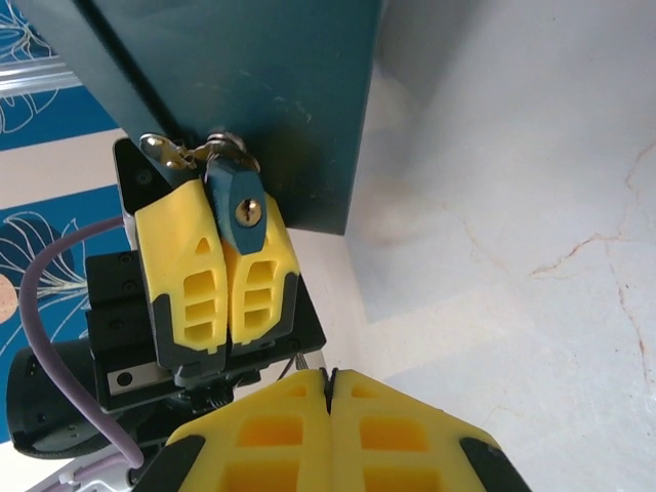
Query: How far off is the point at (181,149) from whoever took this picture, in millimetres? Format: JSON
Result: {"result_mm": 130}
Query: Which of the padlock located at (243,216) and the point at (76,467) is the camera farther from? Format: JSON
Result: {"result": "point at (76,467)"}
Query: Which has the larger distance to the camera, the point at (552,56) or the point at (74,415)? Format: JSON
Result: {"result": "point at (74,415)"}
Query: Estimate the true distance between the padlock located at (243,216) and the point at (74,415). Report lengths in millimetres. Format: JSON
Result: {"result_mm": 176}
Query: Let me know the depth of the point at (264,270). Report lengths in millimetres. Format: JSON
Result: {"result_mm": 143}
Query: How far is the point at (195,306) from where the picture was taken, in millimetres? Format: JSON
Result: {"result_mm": 139}
